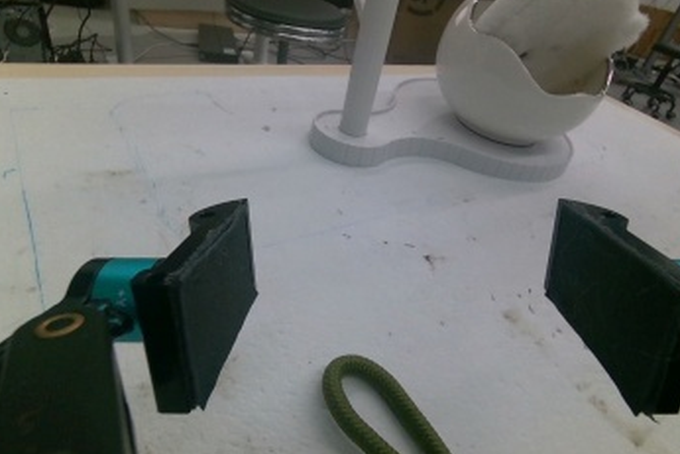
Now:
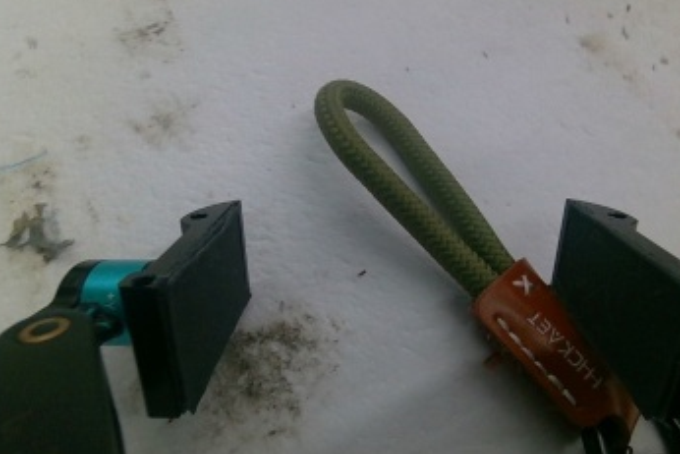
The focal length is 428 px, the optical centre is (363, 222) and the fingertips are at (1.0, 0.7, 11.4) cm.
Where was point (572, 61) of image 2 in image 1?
[500, 330]
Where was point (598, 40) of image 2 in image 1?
[515, 313]
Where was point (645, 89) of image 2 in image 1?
[551, 352]
